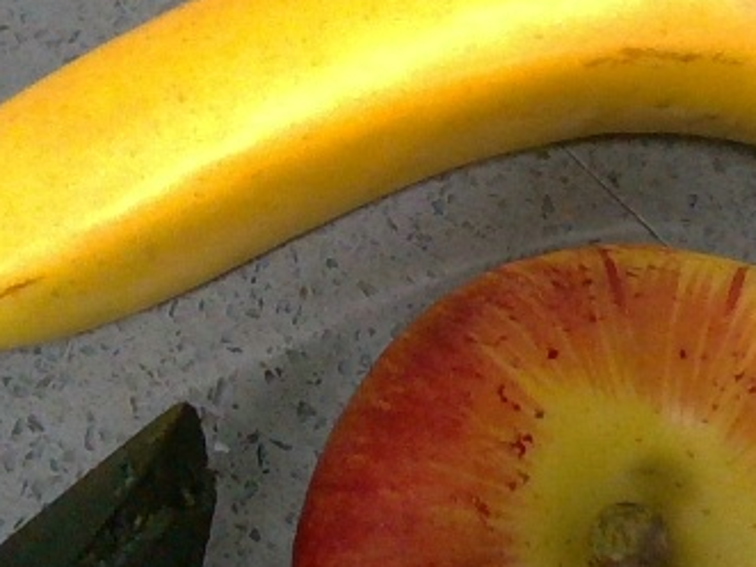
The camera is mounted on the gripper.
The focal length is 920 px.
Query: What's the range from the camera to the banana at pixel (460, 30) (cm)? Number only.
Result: 12.5
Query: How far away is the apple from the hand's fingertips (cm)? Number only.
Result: 3.0
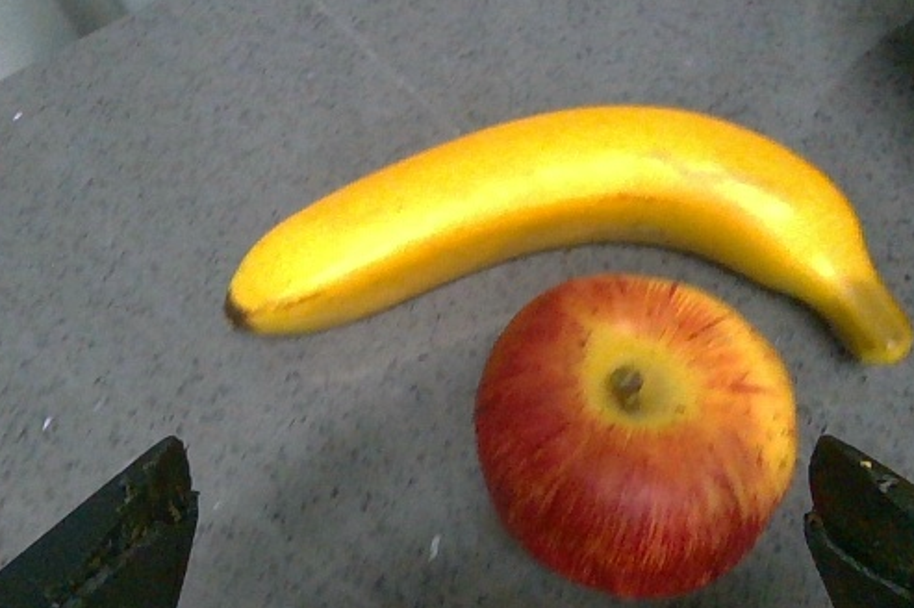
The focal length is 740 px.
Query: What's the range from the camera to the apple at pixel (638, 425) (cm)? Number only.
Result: 15.0
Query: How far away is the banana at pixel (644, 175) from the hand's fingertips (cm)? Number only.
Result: 15.8
